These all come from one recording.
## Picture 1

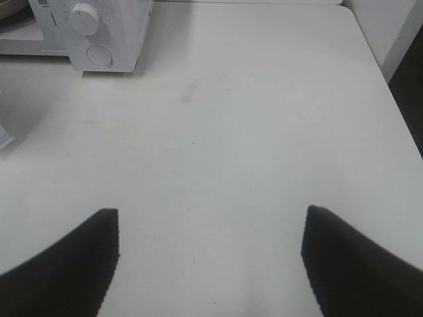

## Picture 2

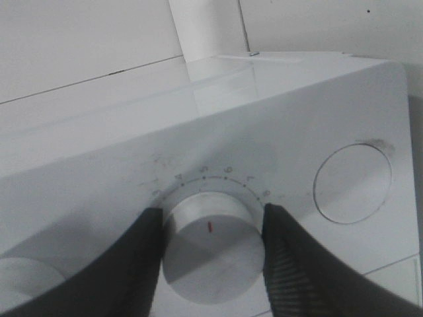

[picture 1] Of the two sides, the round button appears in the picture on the left.
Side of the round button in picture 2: right.
